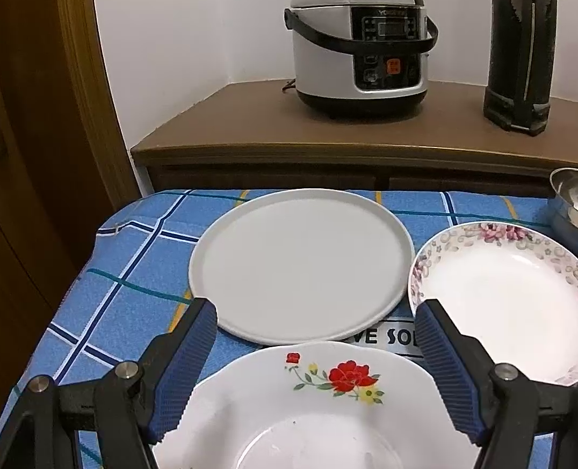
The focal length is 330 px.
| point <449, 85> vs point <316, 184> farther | point <449, 85> |
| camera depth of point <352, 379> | 180 mm |
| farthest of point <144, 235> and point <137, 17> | point <137, 17> |
